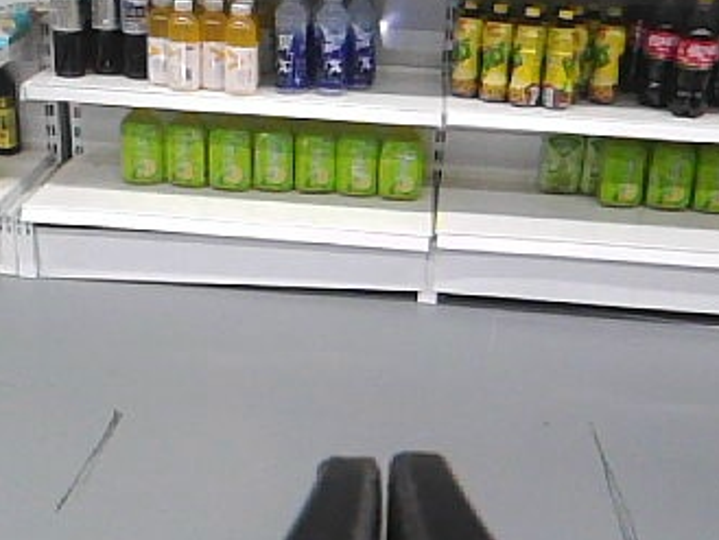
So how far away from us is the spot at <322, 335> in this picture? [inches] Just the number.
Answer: 85.2
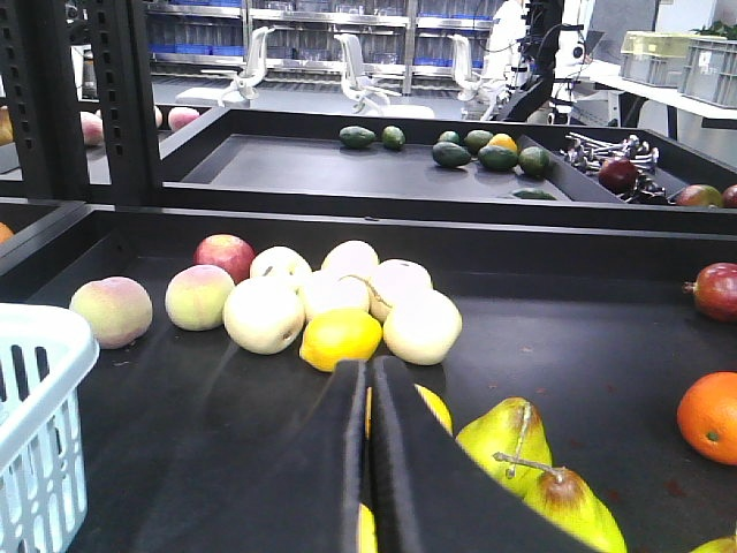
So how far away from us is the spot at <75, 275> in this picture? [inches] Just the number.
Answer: 28.9
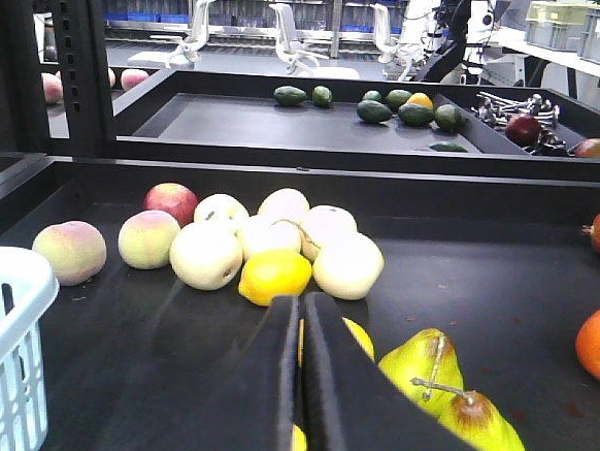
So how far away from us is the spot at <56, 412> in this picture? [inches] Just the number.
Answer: 17.8
